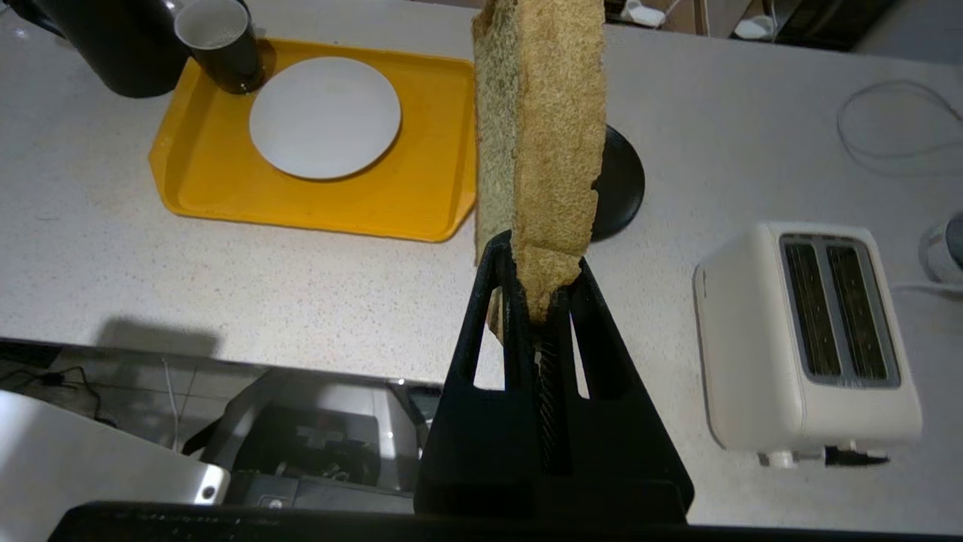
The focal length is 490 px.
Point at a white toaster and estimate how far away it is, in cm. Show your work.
Location: (810, 390)
Opposite edges: (791, 223), (820, 456)
Size in pixels = √((820 - 791)² + (456 - 223)²) = 235 px
Real size ≈ 22.3 cm
Depth = focal length · real size / size in pixels = 490 · 22.3 / 235 = 46.5 cm
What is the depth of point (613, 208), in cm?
65.4
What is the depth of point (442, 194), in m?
0.655
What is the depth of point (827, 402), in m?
0.422
